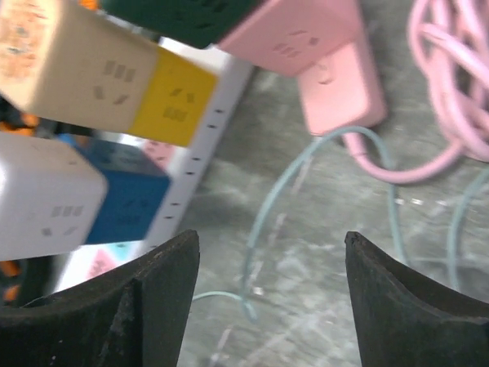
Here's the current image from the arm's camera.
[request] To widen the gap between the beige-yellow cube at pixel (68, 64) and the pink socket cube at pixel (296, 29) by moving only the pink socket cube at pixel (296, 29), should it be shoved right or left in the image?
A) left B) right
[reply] B
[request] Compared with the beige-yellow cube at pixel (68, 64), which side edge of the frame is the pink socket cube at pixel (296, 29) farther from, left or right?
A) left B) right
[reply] A
